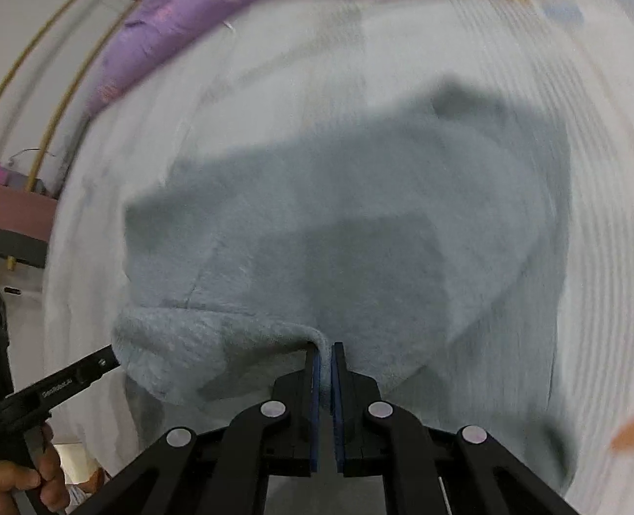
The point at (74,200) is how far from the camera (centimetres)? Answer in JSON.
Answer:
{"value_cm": 62.1}
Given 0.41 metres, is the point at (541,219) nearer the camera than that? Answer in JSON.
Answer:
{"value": true}
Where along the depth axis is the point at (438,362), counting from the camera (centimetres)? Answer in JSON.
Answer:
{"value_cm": 16.4}
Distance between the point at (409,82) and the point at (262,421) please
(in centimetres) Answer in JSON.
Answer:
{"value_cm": 28.4}
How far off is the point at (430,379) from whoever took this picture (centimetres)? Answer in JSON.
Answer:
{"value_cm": 16.4}
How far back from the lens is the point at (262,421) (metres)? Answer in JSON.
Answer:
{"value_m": 0.073}
